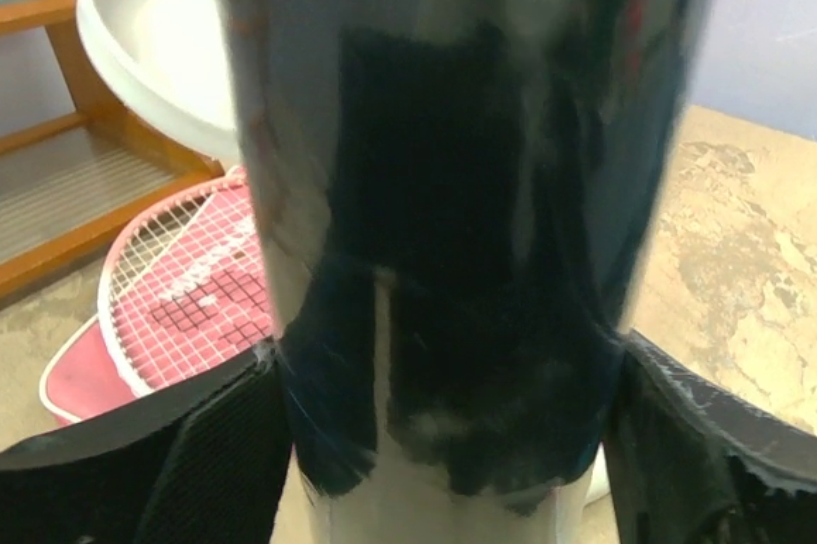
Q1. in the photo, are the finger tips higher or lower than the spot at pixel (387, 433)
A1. The finger tips are higher in the photo.

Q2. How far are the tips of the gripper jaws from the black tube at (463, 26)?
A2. 98 millimetres in a straight line.

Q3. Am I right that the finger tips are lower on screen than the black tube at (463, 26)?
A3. Yes.

